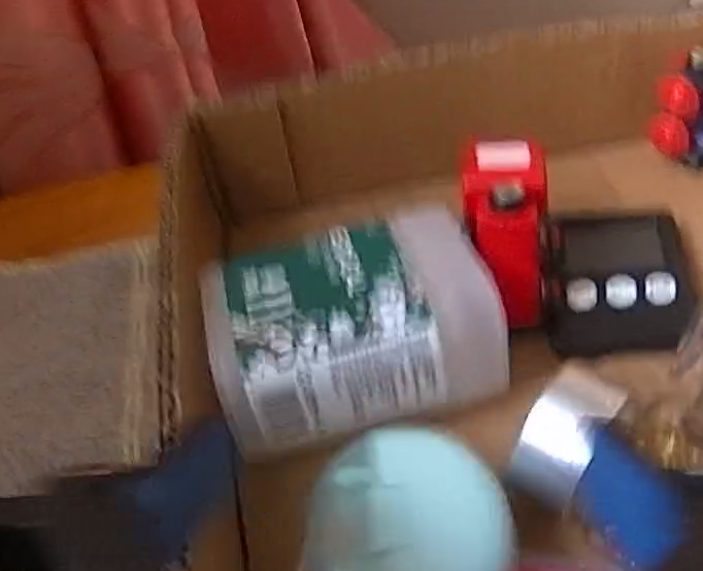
1. Which is nearer to us in this shot, the spot at pixel column 444, row 139 or the spot at pixel column 367, row 241?
The spot at pixel column 367, row 241
2. How far is the spot at pixel column 468, row 95 from the spot at pixel column 444, row 139?
~0.9 inches
3. From the camera's viewpoint, is the spot at pixel column 293, row 433 closer in than the spot at pixel column 79, row 261? (Y/N)
Y
4. depth from camera for the spot at pixel column 45, row 234
~13.6 inches
5. How far into the scene is the spot at pixel column 663, row 289, counting from the camera?
~9.6 inches
6. From the camera, how far is the spot at pixel column 468, row 95?
~11.7 inches
